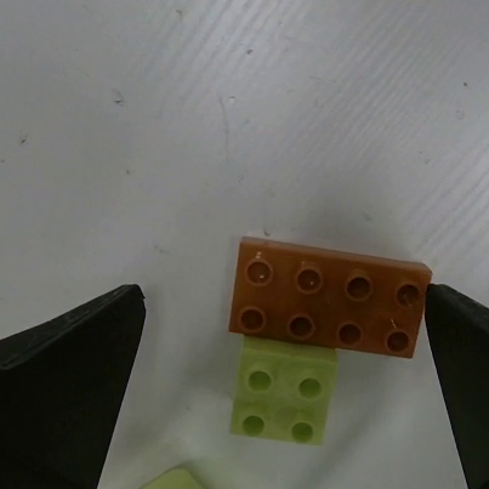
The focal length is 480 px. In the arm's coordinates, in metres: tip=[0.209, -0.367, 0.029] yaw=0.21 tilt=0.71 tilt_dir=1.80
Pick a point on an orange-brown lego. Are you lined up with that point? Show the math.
Orange-brown lego: pixel (300, 294)
Going straight down, the gripper lands at: (281, 291)
Error right in the picture ≈ 0.006 m
Error up in the picture ≈ -0.001 m
Picture right, in the arm's axes = (cos(yaw), sin(yaw)) = (cos(0.21), sin(0.21)) = (0.978, 0.208)
Picture up, in the arm's axes = (-sin(yaw), cos(yaw)) = (-0.208, 0.978)
Move = error right × picture right + error up × picture up = 0.006 × (0.978, 0.208) + (-0.001) × (-0.208, 0.978) = (0.006, 0.000) m
Goal = tip + move = (0.209, -0.367) + (0.006, 0.000) = (0.215, -0.367) m
Distance to move = √(0.006² + 0.000²) = 0.006 m
Lined up (within 0.02 m)? 0.006 < 0.02, so yes
